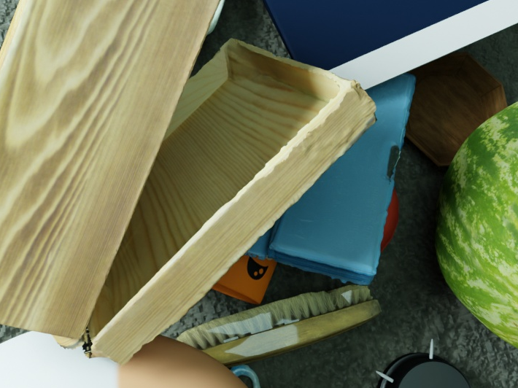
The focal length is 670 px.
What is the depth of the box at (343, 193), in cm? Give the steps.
Edges: (403, 74), (345, 282)
True span across the view: about 19.5 cm
Span in the image = sqrt((403 - 345)^2 + (282 - 74)^2) = 216 px
Distance from the camera = focal length * true span / span in the image = 670 * 19.5 / 216 = 60.5 cm
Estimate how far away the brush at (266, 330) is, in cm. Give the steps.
Edges: (187, 344), (370, 289)
True span across the view: about 17.4 cm
Span in the image = sqrt((370 - 187)^2 + (344 - 289)^2) = 191 px
Distance from the camera = focal length * true span / span in the image = 670 * 17.4 / 191 = 61.0 cm
